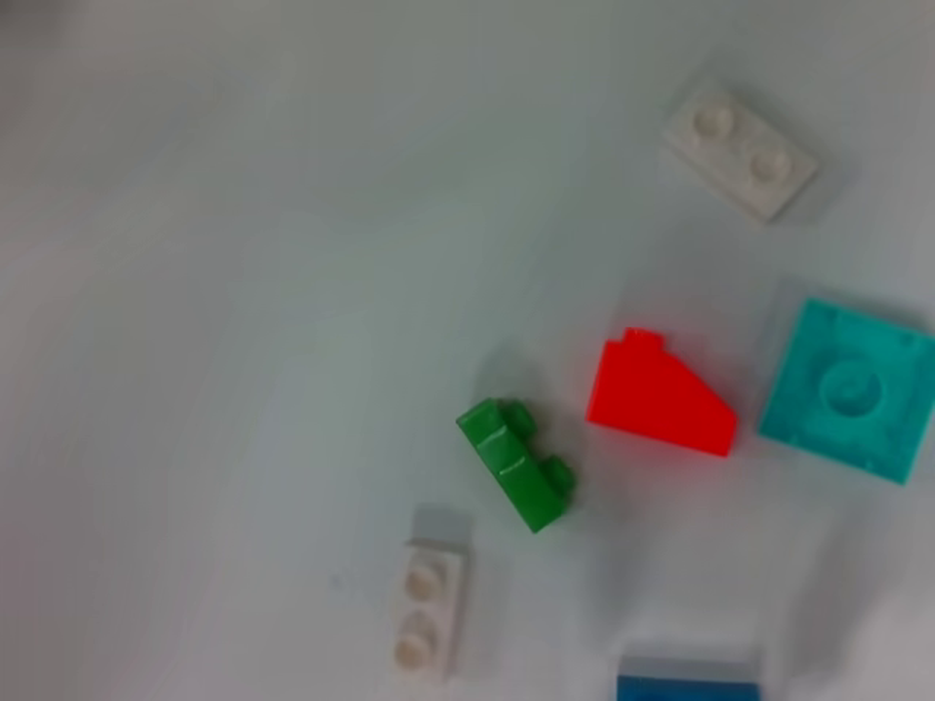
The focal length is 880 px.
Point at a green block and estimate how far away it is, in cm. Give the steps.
Pixel: (498, 430)
Endpoints: (480, 402), (561, 515)
Span in pixels = sqrt((561 - 480)^2 + (515 - 402)^2) = 139 px
True span ≈ 3.2 cm
Depth = focal length * true span / span in pixels = 880 * 3.2 / 139 = 20.3 cm
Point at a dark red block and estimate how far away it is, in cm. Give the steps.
Pixel: (647, 395)
Endpoints: (598, 370), (725, 404)
Span in pixels = sqrt((725 - 598)^2 + (404 - 370)^2) = 131 px
True span ≈ 2.9 cm
Depth = focal length * true span / span in pixels = 880 * 2.9 / 131 = 19.5 cm
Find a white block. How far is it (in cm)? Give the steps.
Pixel: (748, 161)
Endpoints: (680, 109), (794, 196)
Span in pixels = sqrt((794 - 680)^2 + (196 - 109)^2) = 143 px
True span ≈ 3.3 cm
Depth = focal length * true span / span in pixels = 880 * 3.3 / 143 = 20.3 cm
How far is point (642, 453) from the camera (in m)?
0.211
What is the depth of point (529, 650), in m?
0.215
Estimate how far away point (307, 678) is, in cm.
22.6
